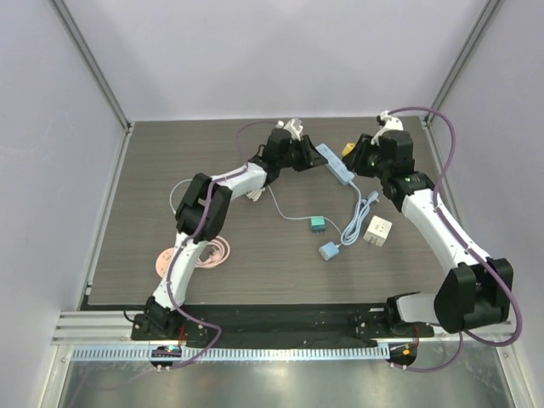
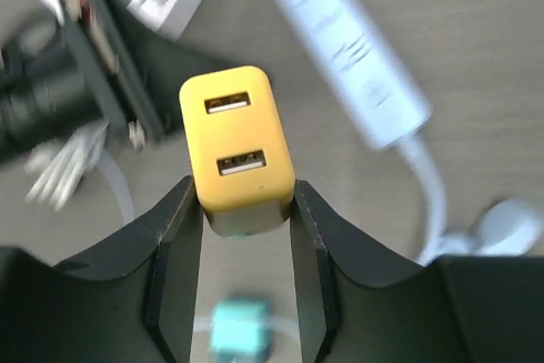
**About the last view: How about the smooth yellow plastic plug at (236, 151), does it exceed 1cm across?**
yep

